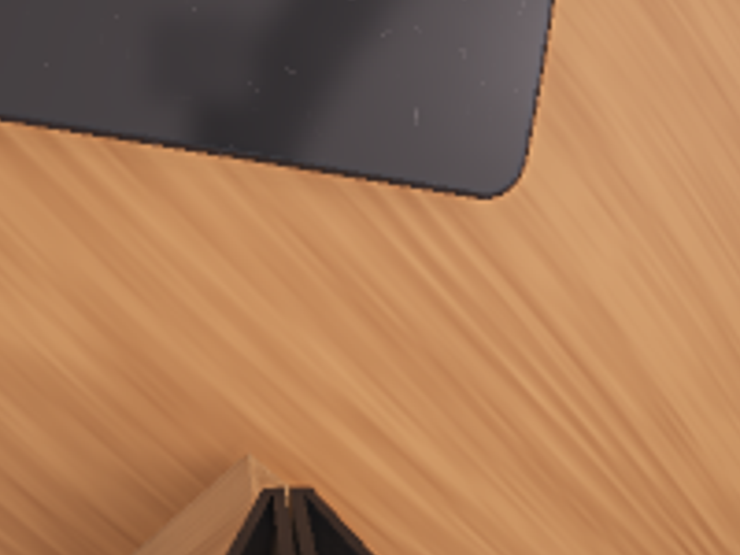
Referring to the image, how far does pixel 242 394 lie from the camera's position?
0.598 ft

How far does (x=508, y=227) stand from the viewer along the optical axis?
18.5 cm

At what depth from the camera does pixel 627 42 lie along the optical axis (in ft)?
0.59

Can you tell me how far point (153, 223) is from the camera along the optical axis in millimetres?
167

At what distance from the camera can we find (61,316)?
0.552ft

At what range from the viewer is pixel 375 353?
0.19 meters
